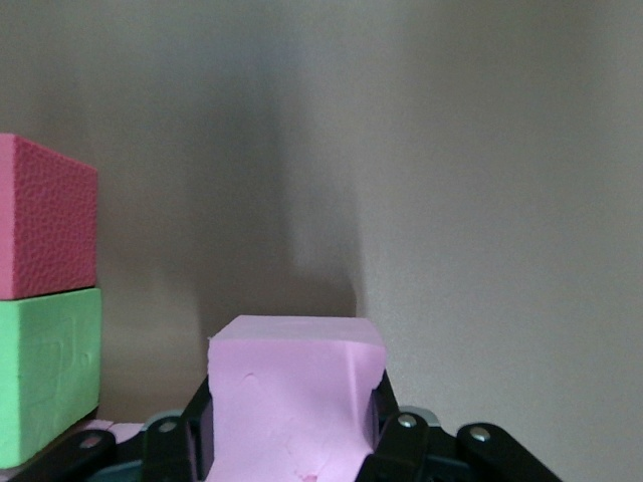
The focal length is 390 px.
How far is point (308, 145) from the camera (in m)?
0.207
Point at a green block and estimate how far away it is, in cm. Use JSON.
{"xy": [45, 373], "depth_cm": 15.2}
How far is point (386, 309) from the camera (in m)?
0.208
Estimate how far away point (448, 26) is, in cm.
21.4
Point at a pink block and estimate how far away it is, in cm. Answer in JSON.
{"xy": [296, 386], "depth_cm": 12.9}
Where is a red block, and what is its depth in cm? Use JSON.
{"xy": [45, 231], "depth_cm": 15.6}
